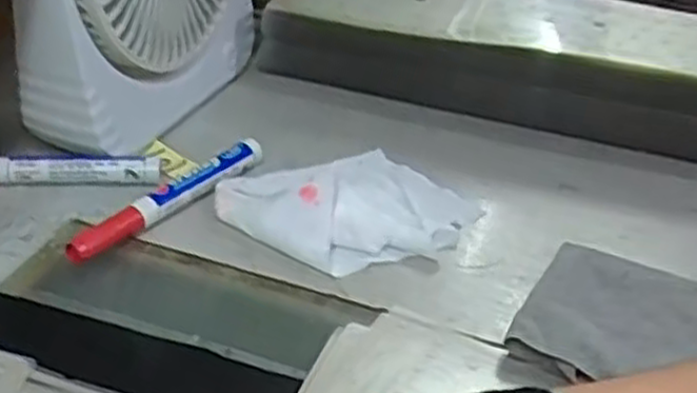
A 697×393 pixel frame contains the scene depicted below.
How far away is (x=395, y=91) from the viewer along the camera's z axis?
0.611 m

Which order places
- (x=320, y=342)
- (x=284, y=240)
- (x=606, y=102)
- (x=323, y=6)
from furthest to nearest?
(x=323, y=6)
(x=606, y=102)
(x=284, y=240)
(x=320, y=342)

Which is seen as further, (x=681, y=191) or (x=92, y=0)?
(x=681, y=191)

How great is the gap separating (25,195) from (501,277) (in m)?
0.277

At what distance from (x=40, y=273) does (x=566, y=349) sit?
262mm

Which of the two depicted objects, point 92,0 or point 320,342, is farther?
point 92,0

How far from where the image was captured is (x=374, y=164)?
0.515 meters

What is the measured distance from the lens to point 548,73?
1.812 ft

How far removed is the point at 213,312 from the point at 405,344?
3.78 inches

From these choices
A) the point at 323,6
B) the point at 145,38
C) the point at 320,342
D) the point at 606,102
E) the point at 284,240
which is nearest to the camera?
the point at 320,342

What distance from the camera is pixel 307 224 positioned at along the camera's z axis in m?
0.447

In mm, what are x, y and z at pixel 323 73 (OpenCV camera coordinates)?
(-19, -91, 621)

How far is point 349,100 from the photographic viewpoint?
611mm

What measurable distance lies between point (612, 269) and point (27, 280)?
0.997 ft

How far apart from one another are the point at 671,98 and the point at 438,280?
0.215 meters

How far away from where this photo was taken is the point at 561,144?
0.573 meters

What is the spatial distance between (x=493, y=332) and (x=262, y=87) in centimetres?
29.4

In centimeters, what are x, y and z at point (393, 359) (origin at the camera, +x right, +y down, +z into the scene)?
(2.0, 7.4, 37.6)

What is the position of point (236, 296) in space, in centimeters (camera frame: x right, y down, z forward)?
(-5.7, 5.1, 41.8)

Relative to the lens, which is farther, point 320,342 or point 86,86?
point 86,86

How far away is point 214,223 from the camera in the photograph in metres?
0.469

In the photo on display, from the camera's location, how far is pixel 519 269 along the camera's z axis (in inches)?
17.79

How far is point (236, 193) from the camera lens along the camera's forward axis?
1.572 feet
